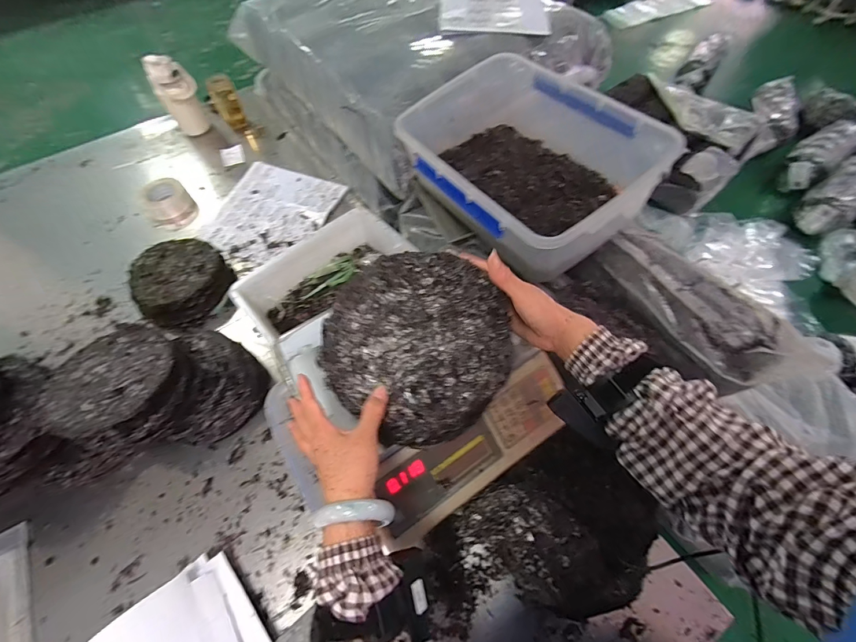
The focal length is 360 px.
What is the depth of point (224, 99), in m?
1.151
